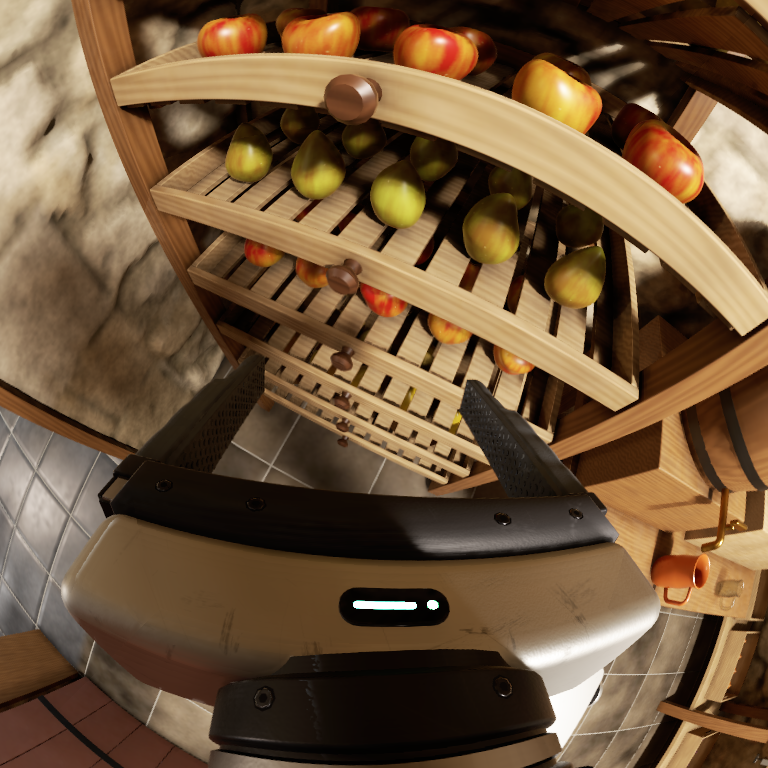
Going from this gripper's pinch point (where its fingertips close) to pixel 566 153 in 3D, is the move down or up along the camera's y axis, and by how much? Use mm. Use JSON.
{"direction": "up", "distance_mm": 120}

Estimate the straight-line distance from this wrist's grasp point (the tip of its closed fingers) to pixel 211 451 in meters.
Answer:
0.109

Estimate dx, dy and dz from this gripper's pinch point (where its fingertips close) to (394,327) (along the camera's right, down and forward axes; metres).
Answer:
(0.027, -0.082, 0.266)

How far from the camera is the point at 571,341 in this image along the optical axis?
0.306m

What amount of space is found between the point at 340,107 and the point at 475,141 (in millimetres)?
75

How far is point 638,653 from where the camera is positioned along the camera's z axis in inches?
32.24

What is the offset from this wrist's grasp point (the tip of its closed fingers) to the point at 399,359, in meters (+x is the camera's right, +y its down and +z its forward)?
(0.031, -0.031, 0.205)

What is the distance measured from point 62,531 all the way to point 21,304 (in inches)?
42.28

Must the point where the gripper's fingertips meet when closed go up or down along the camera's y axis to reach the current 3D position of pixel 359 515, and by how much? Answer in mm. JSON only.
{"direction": "down", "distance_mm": 29}

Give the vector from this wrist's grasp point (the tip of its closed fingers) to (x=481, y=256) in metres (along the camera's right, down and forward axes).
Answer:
(0.109, -0.127, 0.096)

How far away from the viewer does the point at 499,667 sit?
3.4 centimetres

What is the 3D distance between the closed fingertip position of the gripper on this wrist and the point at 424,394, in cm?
41.6

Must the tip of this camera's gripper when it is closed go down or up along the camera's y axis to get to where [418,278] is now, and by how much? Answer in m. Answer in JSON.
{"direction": "up", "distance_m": 0.088}

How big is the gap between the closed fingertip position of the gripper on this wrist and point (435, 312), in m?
0.120

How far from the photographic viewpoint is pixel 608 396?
26.7cm

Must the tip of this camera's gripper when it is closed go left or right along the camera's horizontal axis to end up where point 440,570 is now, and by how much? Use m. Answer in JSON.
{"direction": "right", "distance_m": 0.023}

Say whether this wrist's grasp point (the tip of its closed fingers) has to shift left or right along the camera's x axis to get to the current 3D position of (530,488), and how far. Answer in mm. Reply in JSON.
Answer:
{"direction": "right", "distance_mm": 71}

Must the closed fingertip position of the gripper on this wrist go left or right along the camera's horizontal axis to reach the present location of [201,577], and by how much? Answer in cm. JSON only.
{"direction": "left", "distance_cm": 2.0}

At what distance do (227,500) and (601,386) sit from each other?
0.308m

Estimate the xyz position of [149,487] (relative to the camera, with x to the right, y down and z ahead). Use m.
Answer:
(-0.056, 0.025, 0.062)
